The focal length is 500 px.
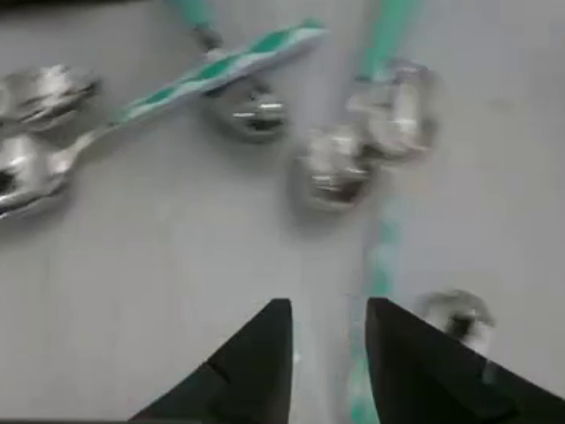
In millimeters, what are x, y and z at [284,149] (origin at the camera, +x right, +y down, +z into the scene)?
(1, -30, 246)

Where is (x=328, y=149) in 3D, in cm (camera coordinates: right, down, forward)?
(2.0, -2.7, 22.6)

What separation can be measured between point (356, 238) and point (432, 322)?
5.1 cm

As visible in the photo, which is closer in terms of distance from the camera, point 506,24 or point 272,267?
point 272,267

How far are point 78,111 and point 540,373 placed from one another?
233mm

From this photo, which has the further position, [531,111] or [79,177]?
[531,111]

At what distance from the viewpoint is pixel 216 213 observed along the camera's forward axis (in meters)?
0.23

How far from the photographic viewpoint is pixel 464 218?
0.24 metres

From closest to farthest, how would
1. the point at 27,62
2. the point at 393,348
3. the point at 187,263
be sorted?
the point at 393,348 < the point at 187,263 < the point at 27,62

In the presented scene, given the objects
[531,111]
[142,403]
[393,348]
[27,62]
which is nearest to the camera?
[393,348]

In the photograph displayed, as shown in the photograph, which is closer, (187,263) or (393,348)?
(393,348)

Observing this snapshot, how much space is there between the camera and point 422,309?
0.21 m

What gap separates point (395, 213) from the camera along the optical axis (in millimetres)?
238

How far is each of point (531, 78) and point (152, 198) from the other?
0.22 meters

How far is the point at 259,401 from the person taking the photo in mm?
62

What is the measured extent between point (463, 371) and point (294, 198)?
0.551 ft

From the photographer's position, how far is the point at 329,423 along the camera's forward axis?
194mm

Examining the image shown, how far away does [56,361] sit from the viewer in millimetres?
191

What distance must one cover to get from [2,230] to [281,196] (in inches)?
4.78

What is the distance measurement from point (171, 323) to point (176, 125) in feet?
0.32

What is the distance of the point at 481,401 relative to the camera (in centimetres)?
6.2

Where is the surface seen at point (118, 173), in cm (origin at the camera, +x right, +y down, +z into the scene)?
(-7.5, -1.7, 23.0)

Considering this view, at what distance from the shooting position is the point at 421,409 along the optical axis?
0.243 ft
